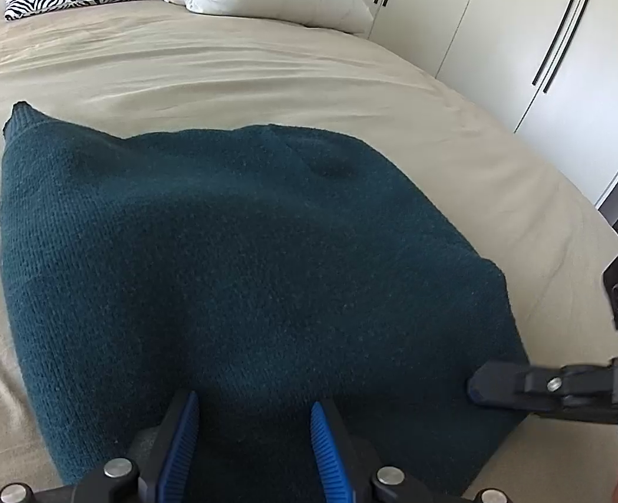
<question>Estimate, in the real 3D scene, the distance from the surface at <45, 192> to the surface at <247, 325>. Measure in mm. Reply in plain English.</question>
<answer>The vector from the surface at <45, 192> to the surface at <247, 325> has a length of 108 mm.</answer>
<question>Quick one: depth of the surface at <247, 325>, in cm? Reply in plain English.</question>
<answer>The surface at <247, 325> lies at roughly 12 cm from the camera.</answer>
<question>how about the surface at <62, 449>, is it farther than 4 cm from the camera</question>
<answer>Yes.</answer>
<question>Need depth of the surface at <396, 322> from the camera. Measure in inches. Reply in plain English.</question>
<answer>From where the picture was taken, the surface at <396, 322> is about 6 in away.</answer>
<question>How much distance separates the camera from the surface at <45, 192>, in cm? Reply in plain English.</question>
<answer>In camera coordinates, the surface at <45, 192> has a depth of 13 cm.</answer>
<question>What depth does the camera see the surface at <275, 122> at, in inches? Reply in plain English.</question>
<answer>The surface at <275, 122> sits 13 in from the camera.</answer>
